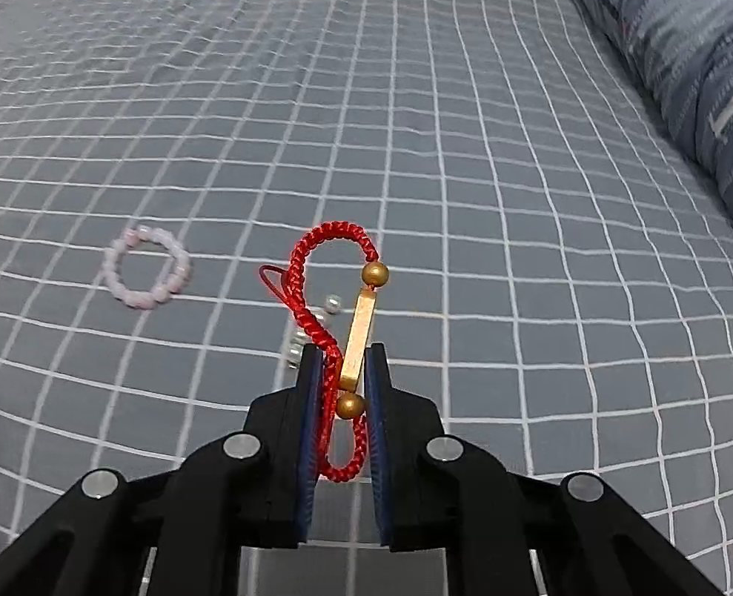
Q: Is the spot at pixel (542, 147) located more distant from the camera compared to the spot at pixel (259, 231)? True or false?
A: true
Q: Depth check: is the spot at pixel (277, 365) in front of the spot at pixel (542, 247) from the camera's point of view? True or false?
A: true
Q: How far back from the lens is the spot at pixel (702, 14)?
A: Approximately 350 mm.
Q: Of the spot at pixel (344, 21) and the spot at pixel (254, 150), which sits deeper in the scene?
A: The spot at pixel (344, 21), I'd say.
Q: Measure the spot at pixel (277, 365) to the spot at pixel (344, 21), straight line.
A: Approximately 535 mm.
